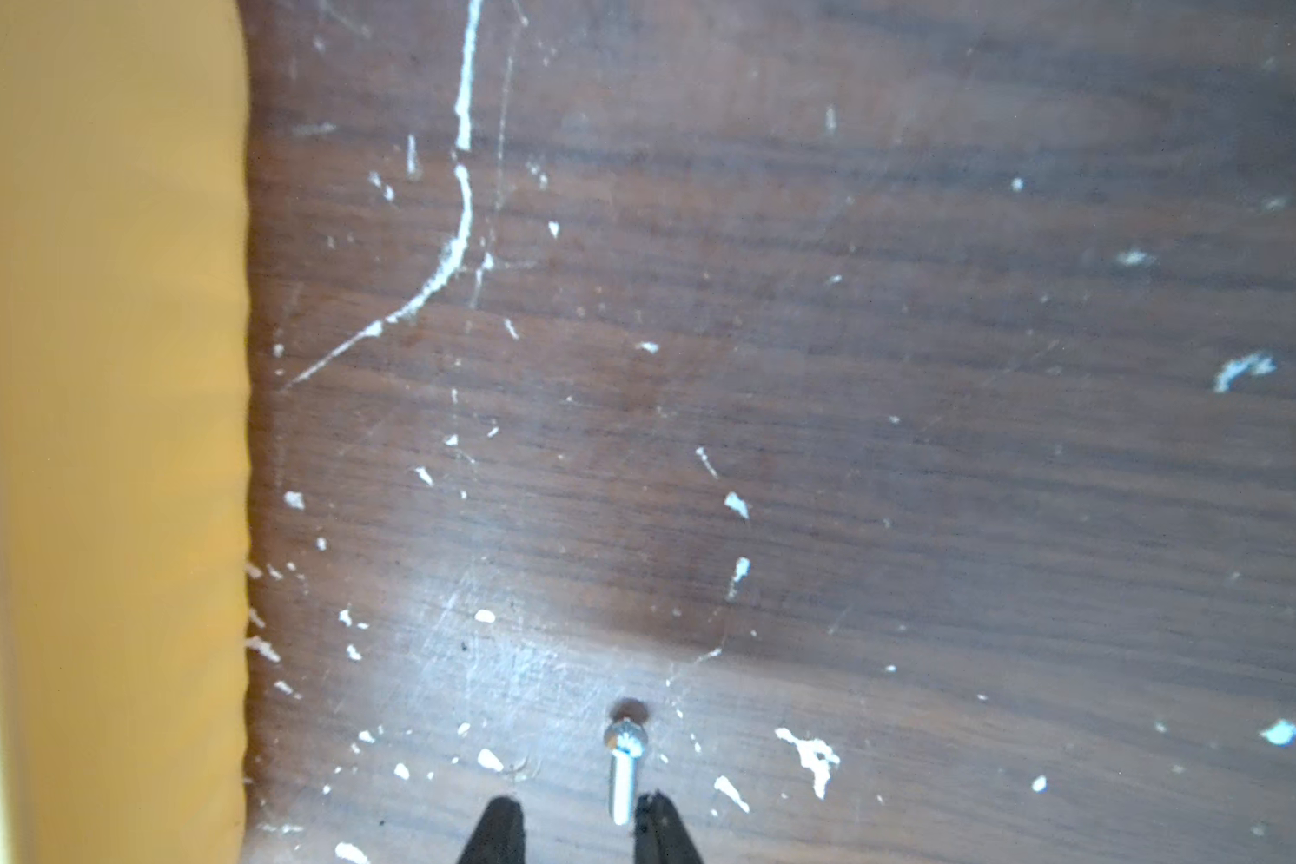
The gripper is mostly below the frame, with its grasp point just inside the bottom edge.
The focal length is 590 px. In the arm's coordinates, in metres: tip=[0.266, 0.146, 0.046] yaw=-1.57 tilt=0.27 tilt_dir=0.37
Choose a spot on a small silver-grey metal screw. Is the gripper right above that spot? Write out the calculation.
Small silver-grey metal screw: pixel (624, 740)
Spot straight below the gripper: (589, 705)
Gap right in the picture ≈ 0.008 m
Gap up in the picture ≈ -0.006 m
Picture right, in the arm's axes = (cos(yaw), sin(yaw)) = (cos(-1.57), sin(-1.57)) = (0.001, -1.000)
Picture up, in the arm's axes = (-sin(yaw), cos(yaw)) = (1.000, 0.001)
Move = gap right · picture right + gap up · picture up = 0.008 · (0.001, -1.000) + (-0.006) · (1.000, 0.001) = (-0.006, -0.008) m
New position = tip + move = (0.266, 0.146) + (-0.006, -0.008) = (0.260, 0.138) m
Distance to move = √((-0.006)² + (-0.008)²) = 0.010 m
Lined up (within 0.02 m)? 0.010 < 0.02, so yes
